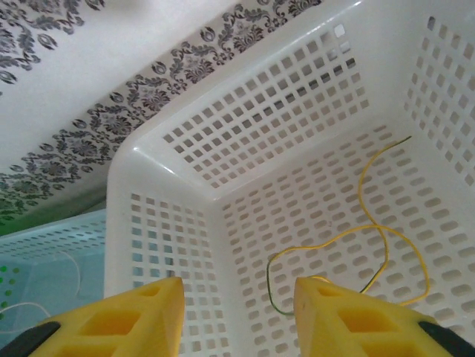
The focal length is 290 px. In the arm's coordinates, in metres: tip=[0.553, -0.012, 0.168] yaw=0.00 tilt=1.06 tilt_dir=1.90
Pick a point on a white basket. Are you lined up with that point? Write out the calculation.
White basket: pixel (241, 174)
Going straight down, the gripper lands at: (343, 321)
Offset right in the picture ≈ -0.072 m
Offset up in the picture ≈ 0.134 m
Picture right, in the arm's axes = (cos(yaw), sin(yaw)) = (cos(0.00), sin(0.00)) = (1.000, 0.000)
Picture up, in the arm's axes = (-sin(yaw), cos(yaw)) = (0.000, 1.000)
Move = offset right * picture right + offset up * picture up = -0.072 * (1.000, 0.000) + 0.134 * (0.000, 1.000) = (-0.072, 0.134) m
Goal = tip + move = (0.553, -0.012) + (-0.072, 0.134) = (0.481, 0.122) m
Distance to move = sqrt((-0.072)^2 + 0.134^2) = 0.152 m
Lined up (within 0.02 m)? 0.152 >= 0.02, so no
